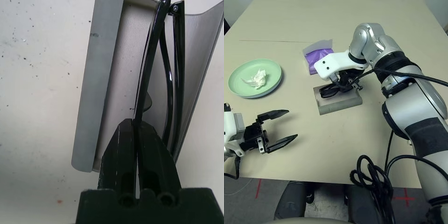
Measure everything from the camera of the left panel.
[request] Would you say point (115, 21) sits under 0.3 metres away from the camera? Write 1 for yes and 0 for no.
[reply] 1
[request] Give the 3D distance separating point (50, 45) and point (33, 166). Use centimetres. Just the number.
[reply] 12.3
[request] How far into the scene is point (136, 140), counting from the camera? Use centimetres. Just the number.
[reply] 10.5
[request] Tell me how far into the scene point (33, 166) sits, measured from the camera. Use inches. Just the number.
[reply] 7.6
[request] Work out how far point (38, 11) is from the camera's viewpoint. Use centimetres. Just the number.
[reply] 15.0
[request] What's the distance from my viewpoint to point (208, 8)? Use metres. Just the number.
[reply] 0.150
